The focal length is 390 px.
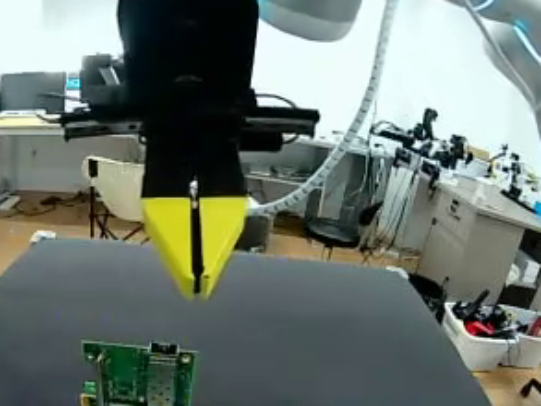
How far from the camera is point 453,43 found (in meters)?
2.871

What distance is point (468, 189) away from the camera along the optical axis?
1.929 meters

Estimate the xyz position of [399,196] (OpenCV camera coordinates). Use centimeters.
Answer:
(98.5, -8.3, 285.0)

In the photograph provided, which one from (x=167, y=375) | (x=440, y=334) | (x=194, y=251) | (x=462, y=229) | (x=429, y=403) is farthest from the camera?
(x=462, y=229)

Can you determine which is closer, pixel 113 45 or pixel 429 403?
pixel 429 403

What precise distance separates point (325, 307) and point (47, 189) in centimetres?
307.3

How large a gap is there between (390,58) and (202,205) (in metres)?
3.193

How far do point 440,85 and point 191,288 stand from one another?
132.63 inches

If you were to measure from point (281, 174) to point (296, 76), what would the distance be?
0.799 metres

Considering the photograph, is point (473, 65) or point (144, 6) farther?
point (473, 65)

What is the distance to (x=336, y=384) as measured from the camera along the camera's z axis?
0.400 m

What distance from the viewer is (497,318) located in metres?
1.767

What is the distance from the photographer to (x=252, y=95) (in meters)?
0.212

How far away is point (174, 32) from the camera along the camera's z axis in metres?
0.173

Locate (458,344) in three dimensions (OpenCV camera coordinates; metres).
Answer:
(0.945, 0.604, 1.636)

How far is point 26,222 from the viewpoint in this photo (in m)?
2.402

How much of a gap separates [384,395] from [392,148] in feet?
8.047

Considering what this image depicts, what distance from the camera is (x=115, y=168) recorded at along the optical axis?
1.640 m

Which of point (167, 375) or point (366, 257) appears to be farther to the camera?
point (366, 257)

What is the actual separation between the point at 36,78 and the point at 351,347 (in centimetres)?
316.1

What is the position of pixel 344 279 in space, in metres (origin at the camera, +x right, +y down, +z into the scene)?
(0.129, 0.125, 0.649)

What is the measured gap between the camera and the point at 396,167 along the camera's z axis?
2.571 metres

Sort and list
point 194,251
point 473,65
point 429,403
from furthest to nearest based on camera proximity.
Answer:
point 473,65 → point 429,403 → point 194,251
